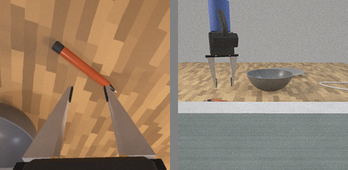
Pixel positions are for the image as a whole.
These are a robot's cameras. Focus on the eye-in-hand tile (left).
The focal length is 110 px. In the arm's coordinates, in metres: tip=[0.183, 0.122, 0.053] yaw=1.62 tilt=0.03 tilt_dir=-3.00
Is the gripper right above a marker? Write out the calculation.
Marker: at (81, 65)
Spot straight below the gripper: (88, 73)
Offset right in the picture ≈ -0.010 m
Offset up in the picture ≈ 0.015 m
Picture right, in the arm's axes = (cos(yaw), sin(yaw)) = (cos(1.62), sin(1.62)) = (-0.049, 0.999)
Picture up, in the arm's axes = (-sin(yaw), cos(yaw)) = (-0.999, -0.049)
Move = offset right × picture right + offset up × picture up = -0.010 × (-0.049, 0.999) + 0.015 × (-0.999, -0.049) = (-0.014, -0.011) m
Goal = tip + move = (0.183, 0.122) + (-0.014, -0.011) = (0.169, 0.111) m
Length of the move = √((-0.014)² + (-0.011)²) = 0.018 m
Lined up (within 0.02 m)? 0.018 < 0.02, so yes
